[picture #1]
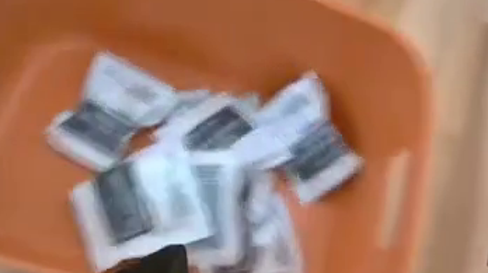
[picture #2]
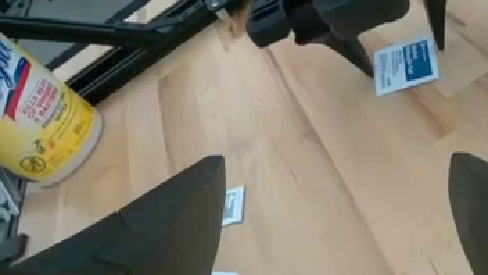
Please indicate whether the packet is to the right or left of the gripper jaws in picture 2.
right
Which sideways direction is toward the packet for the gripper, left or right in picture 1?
left
